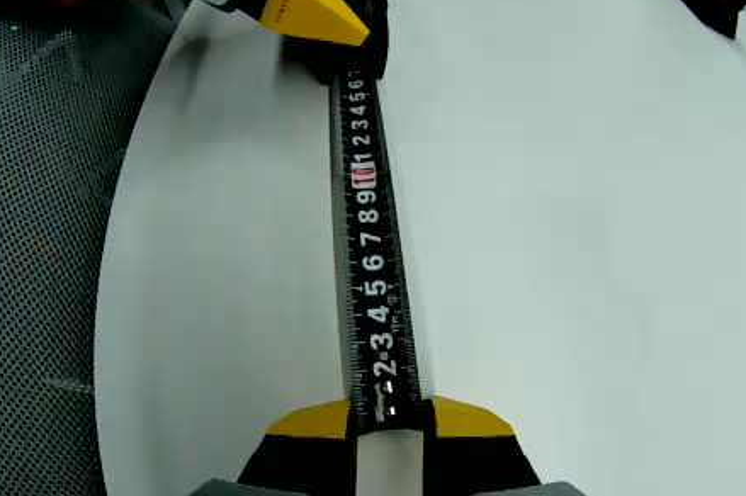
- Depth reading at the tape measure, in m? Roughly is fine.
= 0.12
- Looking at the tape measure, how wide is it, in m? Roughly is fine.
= 0.02
